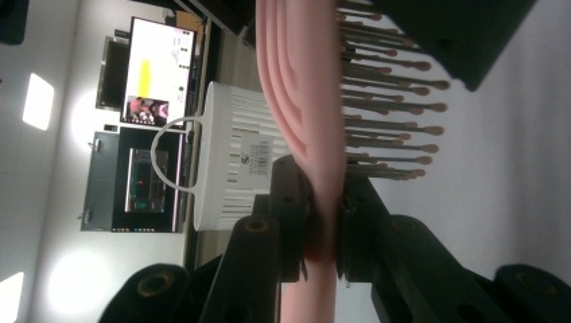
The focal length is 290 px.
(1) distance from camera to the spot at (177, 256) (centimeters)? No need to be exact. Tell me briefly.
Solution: Along the camera's viewing axis, the spot at (177, 256) is 395 cm out.
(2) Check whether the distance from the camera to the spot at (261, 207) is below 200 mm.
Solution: yes
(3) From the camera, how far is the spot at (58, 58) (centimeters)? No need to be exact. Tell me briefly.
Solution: The estimated depth of the spot at (58, 58) from the camera is 351 cm.
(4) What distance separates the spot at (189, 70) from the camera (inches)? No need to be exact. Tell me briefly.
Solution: The spot at (189, 70) lies at roughly 68 in from the camera.
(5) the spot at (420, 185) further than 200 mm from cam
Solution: no
